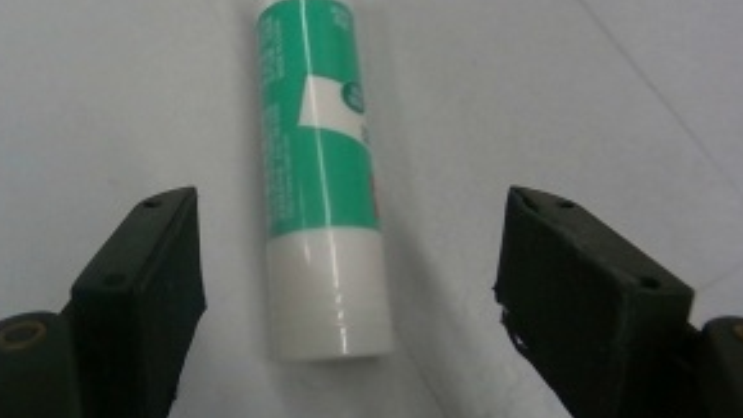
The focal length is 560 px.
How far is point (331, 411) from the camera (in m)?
0.13
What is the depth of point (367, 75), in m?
0.15
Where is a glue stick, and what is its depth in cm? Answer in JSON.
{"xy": [331, 324], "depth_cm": 10.8}
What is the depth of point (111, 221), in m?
0.14
